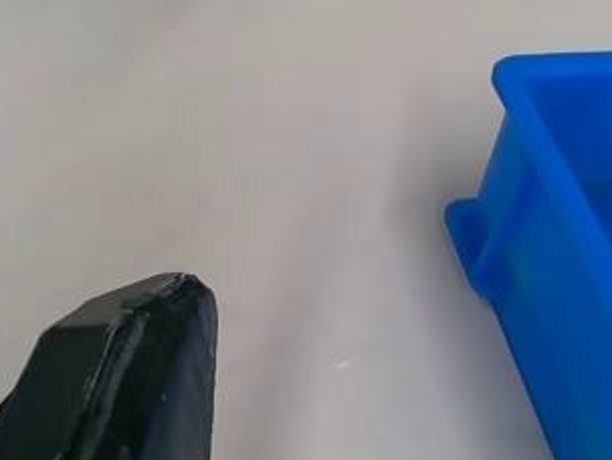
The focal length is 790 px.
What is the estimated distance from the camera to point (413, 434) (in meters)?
0.273

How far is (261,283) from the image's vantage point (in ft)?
1.007

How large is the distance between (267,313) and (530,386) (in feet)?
0.331

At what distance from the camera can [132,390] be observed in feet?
0.219

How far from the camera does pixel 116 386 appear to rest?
0.067m

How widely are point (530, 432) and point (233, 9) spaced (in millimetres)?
252

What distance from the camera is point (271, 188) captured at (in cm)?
33.7

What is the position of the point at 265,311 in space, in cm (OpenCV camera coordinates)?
(-1.5, 3.1, 29.9)

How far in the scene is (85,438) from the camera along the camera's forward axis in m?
0.061

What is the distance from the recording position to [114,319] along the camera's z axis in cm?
7.6

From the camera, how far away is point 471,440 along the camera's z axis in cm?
27.3

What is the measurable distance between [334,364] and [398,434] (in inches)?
1.37

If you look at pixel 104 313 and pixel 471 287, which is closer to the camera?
pixel 104 313

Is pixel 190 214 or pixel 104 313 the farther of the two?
pixel 190 214

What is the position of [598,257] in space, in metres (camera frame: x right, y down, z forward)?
(0.085, 0.008, 0.225)

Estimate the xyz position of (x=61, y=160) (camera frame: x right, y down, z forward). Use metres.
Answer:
(-0.101, -0.029, 0.337)

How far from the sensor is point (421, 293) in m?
0.311

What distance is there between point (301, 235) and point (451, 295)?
6.5cm

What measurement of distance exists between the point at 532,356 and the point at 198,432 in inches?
8.60

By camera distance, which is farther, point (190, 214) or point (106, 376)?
point (190, 214)

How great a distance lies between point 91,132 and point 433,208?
0.151 meters
